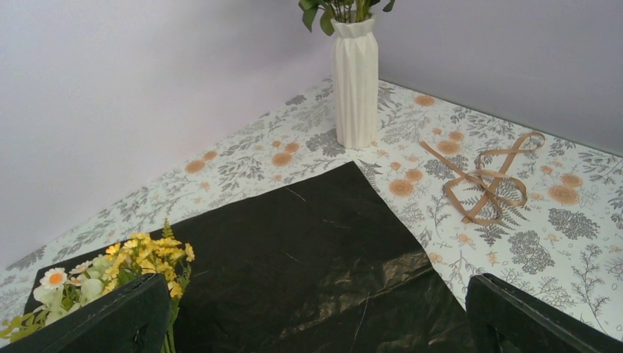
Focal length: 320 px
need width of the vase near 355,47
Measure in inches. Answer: 3.0
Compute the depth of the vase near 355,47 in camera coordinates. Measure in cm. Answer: 50.1
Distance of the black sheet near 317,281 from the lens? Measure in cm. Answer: 43.7
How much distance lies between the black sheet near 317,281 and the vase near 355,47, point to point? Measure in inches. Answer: 14.1
